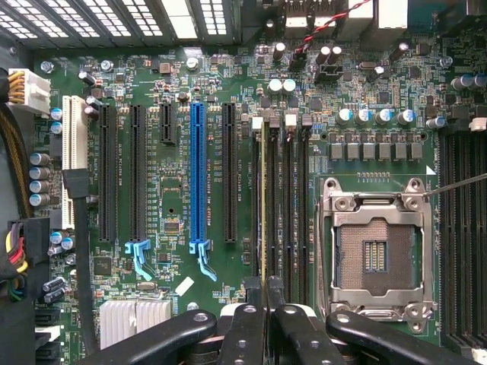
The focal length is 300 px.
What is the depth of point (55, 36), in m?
0.192
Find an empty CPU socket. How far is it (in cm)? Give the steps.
Location: (377, 254)
Edge pixels: (324, 257), (431, 252)
Span in pixels = sqrt((431 - 324)**2 + (257 - 252)**2) = 107 px
Real span ~ 7.1 cm
Depth = focal length * real span / span in pixels = 300 * 7.1 / 107 = 19.9 cm
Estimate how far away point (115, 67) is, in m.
0.205
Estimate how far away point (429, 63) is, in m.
0.201
